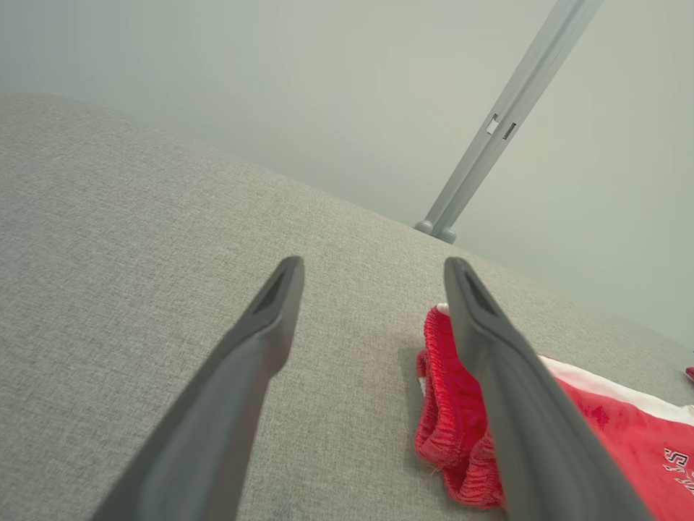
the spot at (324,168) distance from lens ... 27.5 inches
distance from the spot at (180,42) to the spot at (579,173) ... 30.7 inches
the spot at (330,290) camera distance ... 10.6 inches
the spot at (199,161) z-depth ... 13.9 inches
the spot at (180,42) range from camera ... 22.5 inches
